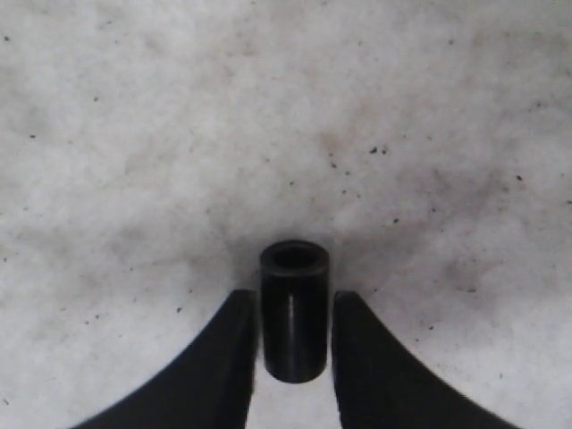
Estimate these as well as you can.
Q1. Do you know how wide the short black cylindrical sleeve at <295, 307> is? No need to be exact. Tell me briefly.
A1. 17mm or so.

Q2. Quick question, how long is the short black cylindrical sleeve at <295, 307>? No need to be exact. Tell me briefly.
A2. It comes to about 36mm.

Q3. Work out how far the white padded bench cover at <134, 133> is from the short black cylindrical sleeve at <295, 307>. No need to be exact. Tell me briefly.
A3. I'd say 57mm.

